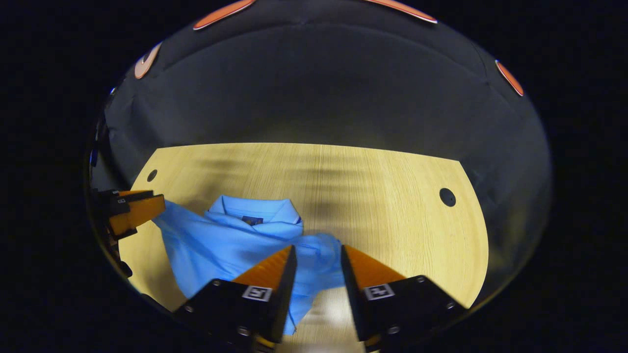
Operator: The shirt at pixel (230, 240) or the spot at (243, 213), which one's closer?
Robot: the shirt at pixel (230, 240)
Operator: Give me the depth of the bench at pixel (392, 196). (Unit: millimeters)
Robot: 285 millimeters
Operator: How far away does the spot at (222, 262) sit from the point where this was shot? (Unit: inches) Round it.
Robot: 7 inches
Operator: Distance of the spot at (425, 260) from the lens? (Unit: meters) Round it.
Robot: 0.19 meters
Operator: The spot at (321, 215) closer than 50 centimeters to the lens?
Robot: yes
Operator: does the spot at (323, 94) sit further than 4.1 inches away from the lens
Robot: yes
